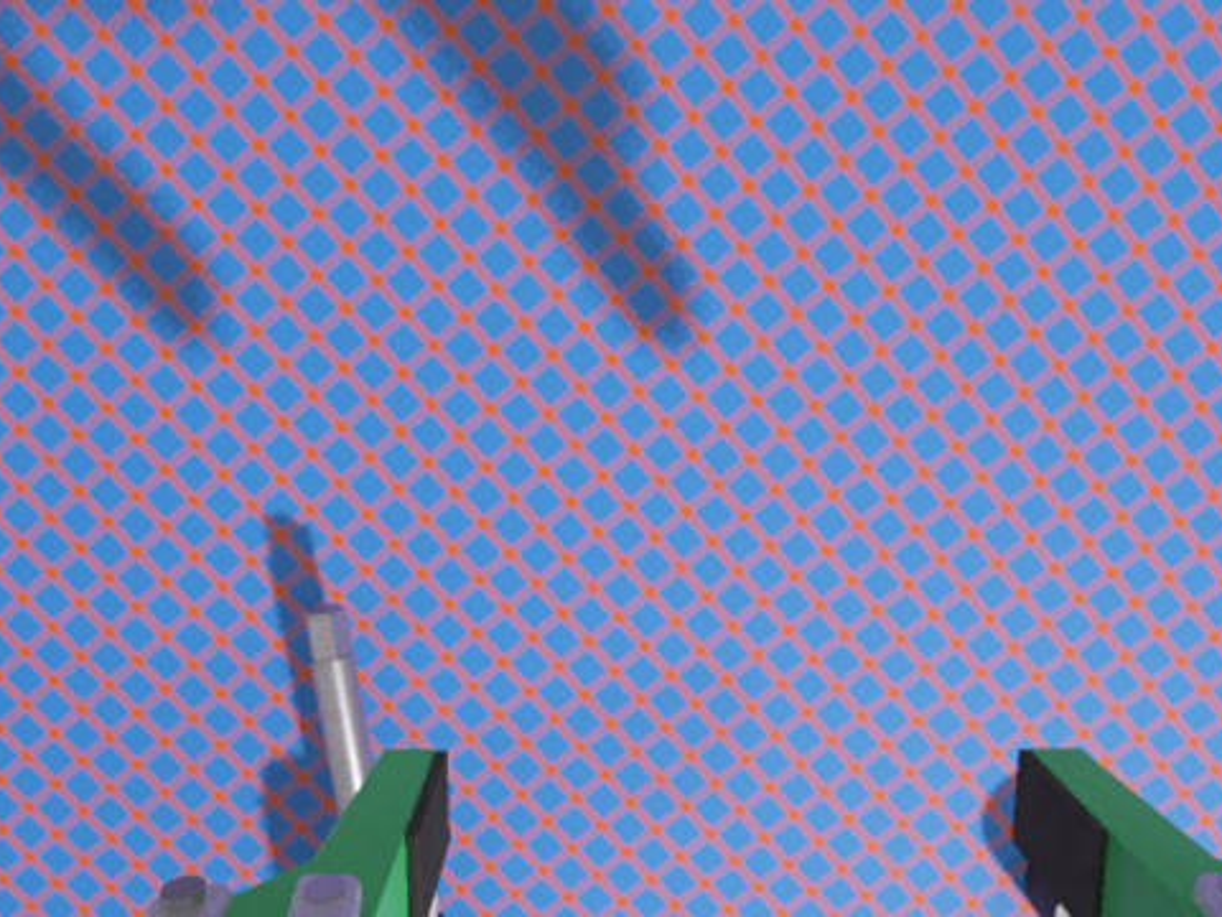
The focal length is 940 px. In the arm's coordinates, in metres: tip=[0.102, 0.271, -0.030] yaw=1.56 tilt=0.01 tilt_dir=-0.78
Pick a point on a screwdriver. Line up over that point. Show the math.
Screwdriver: at (339, 704)
Where the gripper would land: (690, 630)
Error right in the image ≈ -0.073 m
Error up in the image ≈ -0.010 m
Image right, in the arm's axes = (cos(yaw), sin(yaw)) = (cos(1.56), sin(1.56)) = (0.011, 1.000)
Image up, in the arm's axes = (-sin(yaw), cos(yaw)) = (-1.000, 0.011)
Move = error right × image right + error up × image up = -0.073 × (0.011, 1.000) + (-0.010) × (-1.000, 0.011) = (0.009, -0.073) m
Target = tip + move = (0.102, 0.271) + (0.009, -0.073) = (0.111, 0.198) m
Length of the move = √(0.009² + (-0.073)²) = 0.074 m
Lined up before the move (within 0.02 m)? 0.074 ≥ 0.02, so no
